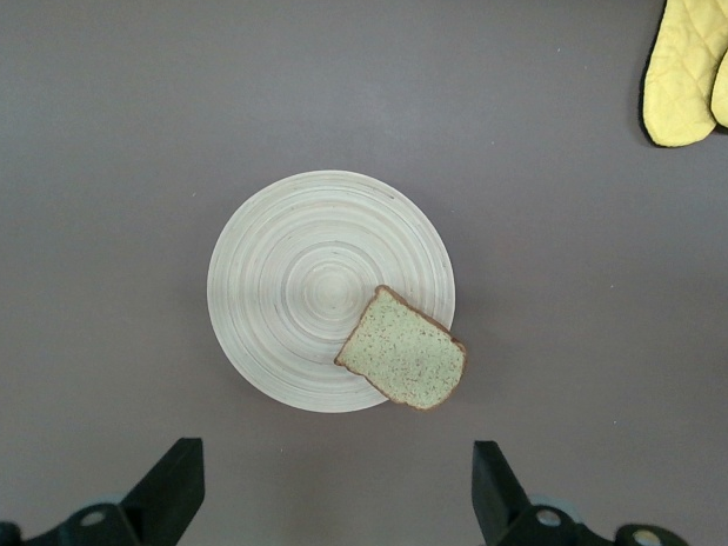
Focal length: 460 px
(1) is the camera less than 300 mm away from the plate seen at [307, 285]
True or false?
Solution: false
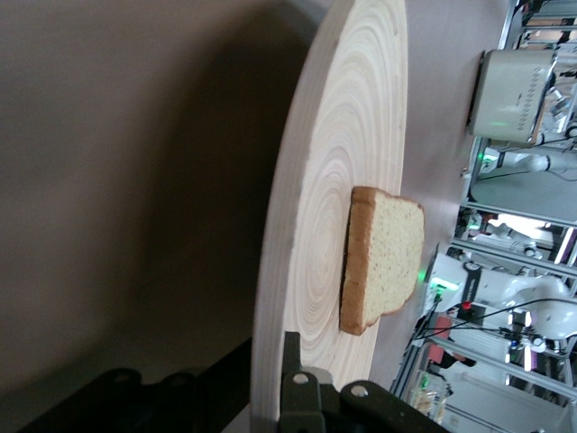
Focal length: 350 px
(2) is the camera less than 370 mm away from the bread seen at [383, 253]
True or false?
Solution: true
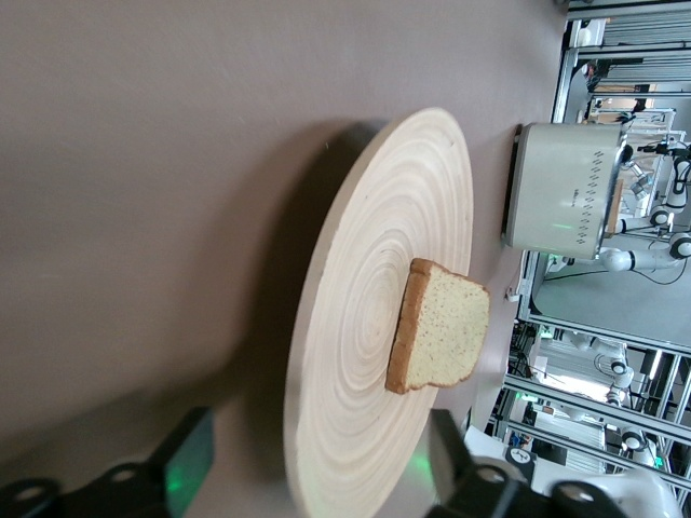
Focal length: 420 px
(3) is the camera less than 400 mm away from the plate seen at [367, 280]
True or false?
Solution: true
